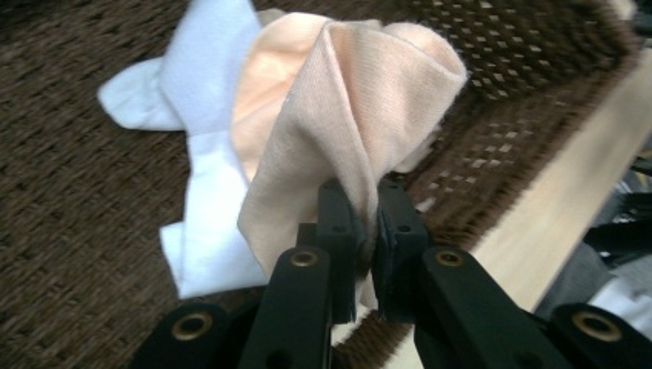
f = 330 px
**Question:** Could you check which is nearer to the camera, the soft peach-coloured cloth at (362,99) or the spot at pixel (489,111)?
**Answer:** the soft peach-coloured cloth at (362,99)

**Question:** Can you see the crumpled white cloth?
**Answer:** yes

